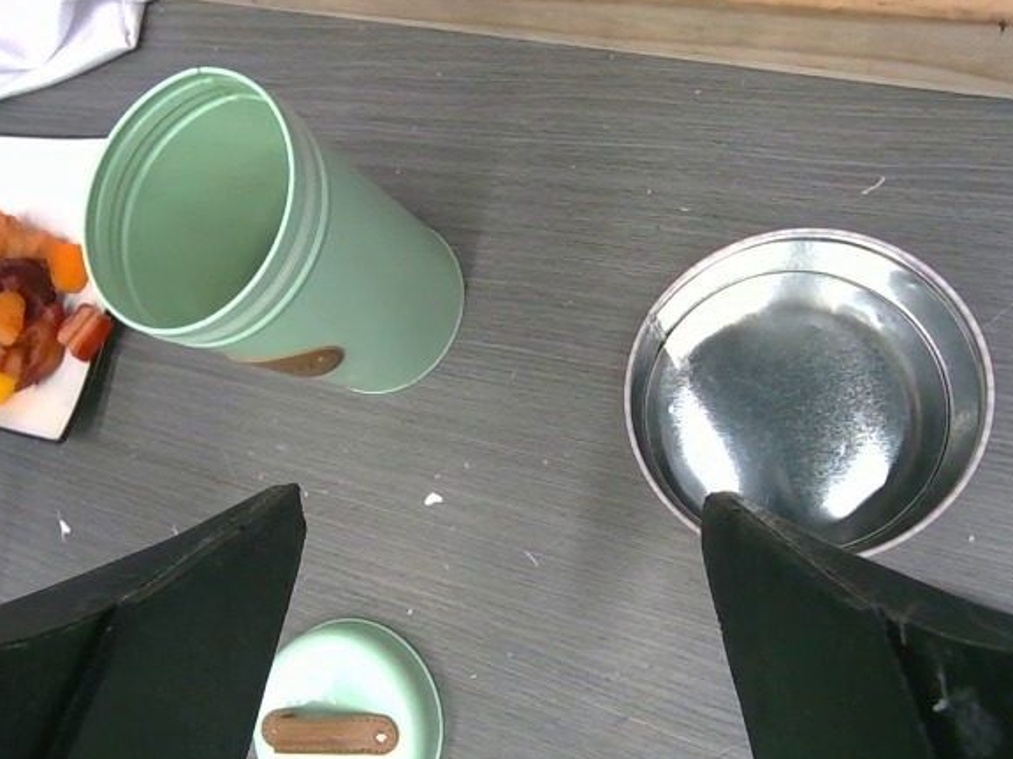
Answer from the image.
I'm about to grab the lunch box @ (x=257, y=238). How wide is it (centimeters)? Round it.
9 cm.
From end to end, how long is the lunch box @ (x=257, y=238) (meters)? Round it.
0.18 m.
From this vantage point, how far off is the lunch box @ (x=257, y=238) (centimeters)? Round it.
35 cm.
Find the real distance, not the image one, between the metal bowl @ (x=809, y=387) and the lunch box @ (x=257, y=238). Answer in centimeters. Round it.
28 cm.
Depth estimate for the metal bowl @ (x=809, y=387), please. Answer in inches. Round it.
13 in.
